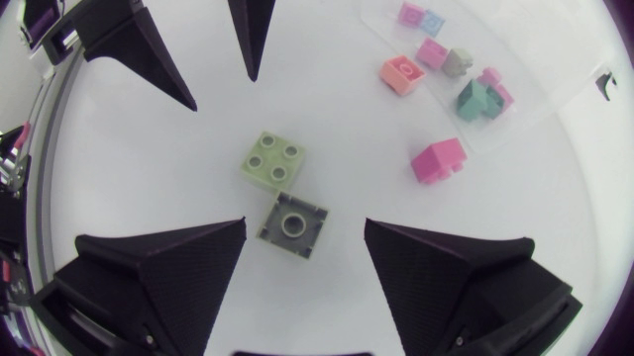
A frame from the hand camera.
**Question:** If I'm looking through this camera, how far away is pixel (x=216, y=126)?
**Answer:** 6.5 in

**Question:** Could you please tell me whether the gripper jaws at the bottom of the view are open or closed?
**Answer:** Open

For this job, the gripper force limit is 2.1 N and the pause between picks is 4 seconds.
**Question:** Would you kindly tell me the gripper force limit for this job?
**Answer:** The gripper force limit is 2.1 N.

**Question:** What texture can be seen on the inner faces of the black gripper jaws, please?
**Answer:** Fine ridges

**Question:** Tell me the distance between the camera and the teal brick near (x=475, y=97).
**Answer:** 6.6 in

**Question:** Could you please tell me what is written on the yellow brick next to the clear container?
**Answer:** There is no yellow brick by the clear container; the bricks there are pink, coral, teal, blue and grey.

